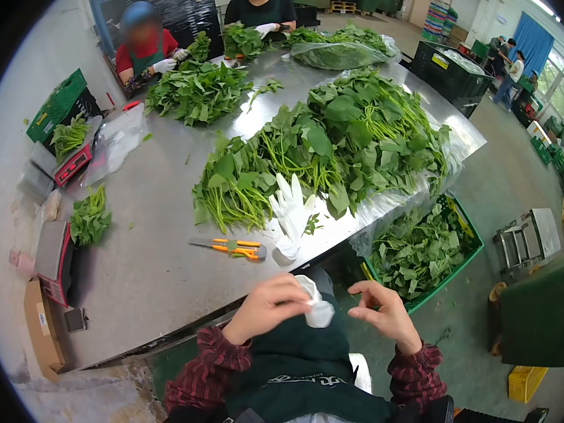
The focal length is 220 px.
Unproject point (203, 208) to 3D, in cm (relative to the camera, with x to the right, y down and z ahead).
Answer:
(-21.8, -0.9, 57.0)

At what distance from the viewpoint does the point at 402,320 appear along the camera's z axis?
0.861ft

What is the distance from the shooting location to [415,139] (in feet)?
1.599

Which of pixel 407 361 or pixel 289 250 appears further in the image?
pixel 289 250

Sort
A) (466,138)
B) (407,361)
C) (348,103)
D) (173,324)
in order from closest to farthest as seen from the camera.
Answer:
(407,361)
(173,324)
(348,103)
(466,138)

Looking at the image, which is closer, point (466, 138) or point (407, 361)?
point (407, 361)

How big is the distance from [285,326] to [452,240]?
0.821 meters

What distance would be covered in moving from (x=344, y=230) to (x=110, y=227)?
778mm

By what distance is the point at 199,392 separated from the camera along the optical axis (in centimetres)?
24.0

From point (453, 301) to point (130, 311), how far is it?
1.857 meters

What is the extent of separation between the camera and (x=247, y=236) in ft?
1.748

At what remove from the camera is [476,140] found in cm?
68.6

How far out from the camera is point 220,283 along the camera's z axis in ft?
1.611

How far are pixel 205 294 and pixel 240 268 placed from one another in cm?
11.3

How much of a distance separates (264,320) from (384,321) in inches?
7.04

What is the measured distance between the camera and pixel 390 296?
10.83 inches

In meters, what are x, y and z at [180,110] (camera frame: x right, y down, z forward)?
(-0.441, -0.430, 0.780)

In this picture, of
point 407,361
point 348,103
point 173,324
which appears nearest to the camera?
point 407,361

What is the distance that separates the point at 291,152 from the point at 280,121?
4.35 inches

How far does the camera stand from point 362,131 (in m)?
0.501

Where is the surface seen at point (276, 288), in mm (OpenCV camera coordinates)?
(-8, 103, 279)

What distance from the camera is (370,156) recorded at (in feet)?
1.656
